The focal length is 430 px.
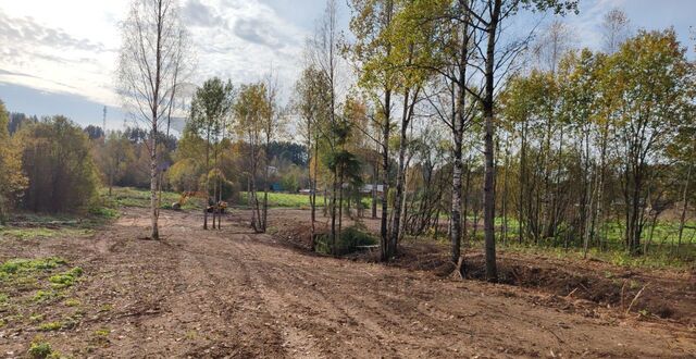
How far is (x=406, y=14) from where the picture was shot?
11281 mm

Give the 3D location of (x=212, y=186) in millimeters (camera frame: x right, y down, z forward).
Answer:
(-14829, 774, 46969)

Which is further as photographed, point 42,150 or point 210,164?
point 210,164

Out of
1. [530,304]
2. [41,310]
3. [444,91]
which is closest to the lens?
[41,310]

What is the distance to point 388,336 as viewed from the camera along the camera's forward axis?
21.3 feet

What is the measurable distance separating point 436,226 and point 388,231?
8.88 m

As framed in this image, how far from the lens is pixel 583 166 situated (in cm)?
2522

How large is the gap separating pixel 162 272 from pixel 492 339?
29.2 feet

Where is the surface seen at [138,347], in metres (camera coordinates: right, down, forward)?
(-2.85, 2.29, 5.84)

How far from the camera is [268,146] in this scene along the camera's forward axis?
1159 inches

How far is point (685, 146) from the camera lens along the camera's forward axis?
63.0ft

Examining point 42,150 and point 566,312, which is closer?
point 566,312

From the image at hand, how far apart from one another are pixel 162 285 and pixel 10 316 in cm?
322

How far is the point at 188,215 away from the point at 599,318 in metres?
38.9

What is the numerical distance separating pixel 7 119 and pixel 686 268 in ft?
113

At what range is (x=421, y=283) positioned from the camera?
35.1 ft

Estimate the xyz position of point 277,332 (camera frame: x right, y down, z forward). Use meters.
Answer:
(-1.09, 2.37, 6.64)

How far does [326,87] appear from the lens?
21547mm

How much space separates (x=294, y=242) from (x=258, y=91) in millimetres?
10311

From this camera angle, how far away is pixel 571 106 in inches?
818

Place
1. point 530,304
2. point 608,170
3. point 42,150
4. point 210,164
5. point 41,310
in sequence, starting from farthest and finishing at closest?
1. point 210,164
2. point 42,150
3. point 608,170
4. point 530,304
5. point 41,310

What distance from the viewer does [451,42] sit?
1252 cm

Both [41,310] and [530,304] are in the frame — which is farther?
[530,304]
